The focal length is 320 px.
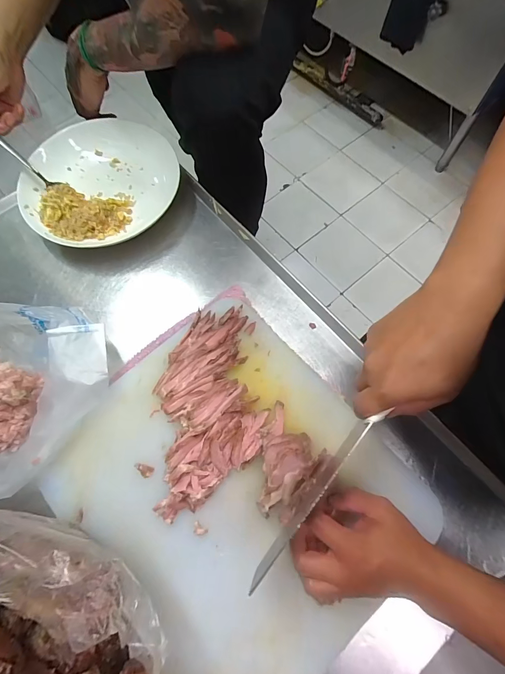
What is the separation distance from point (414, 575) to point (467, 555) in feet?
0.46

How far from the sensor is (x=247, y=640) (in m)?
0.34

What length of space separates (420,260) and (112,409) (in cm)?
141.9

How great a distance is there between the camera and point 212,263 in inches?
20.84

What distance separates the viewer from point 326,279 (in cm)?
142.5

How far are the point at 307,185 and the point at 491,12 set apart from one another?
818 millimetres

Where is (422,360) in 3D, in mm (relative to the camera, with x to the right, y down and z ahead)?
(134, 18, 255)

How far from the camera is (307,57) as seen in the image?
5.575 feet

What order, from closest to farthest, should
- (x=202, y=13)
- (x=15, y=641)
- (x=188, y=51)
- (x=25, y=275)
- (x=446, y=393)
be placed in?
(x=446, y=393)
(x=15, y=641)
(x=202, y=13)
(x=188, y=51)
(x=25, y=275)

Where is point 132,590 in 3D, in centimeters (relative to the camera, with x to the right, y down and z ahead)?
(-10.0, 21.0, 26.9)

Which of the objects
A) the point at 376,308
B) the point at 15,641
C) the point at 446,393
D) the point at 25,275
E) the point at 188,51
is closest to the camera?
the point at 446,393

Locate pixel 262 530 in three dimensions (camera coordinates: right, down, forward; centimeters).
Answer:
(1.2, 22.1, 37.0)

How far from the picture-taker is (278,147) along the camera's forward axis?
1659 mm

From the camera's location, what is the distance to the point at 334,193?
1.63m

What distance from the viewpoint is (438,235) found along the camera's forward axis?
1462 millimetres

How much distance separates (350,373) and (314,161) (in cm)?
151.2

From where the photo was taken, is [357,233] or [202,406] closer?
[202,406]

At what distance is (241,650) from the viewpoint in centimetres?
33.3

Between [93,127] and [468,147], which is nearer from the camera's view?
[93,127]

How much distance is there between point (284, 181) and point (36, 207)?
1313mm

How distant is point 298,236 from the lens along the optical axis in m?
1.64

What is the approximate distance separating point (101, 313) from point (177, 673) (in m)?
0.44

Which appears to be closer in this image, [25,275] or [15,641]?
[15,641]
